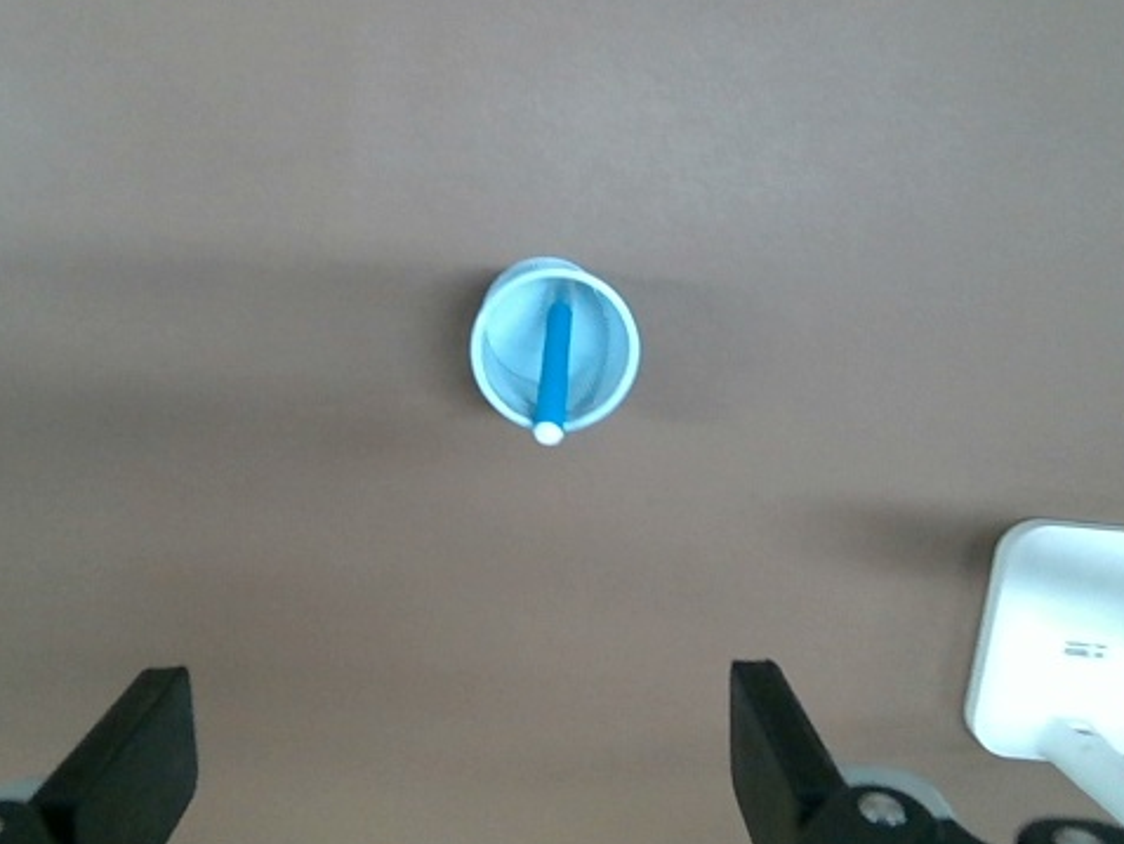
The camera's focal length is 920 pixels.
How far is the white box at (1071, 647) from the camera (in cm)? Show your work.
Actual span: about 13.9 cm
Edge pixels: (1056, 723), (1095, 526)
Span in pixels = sqrt((1095 - 1056)^2 + (723 - 526)^2) = 201 px
Depth = focal length * actual span / span in pixels = 920 * 13.9 / 201 = 63.6 cm
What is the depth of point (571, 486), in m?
0.602
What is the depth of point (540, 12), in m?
0.551
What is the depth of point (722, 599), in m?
0.617
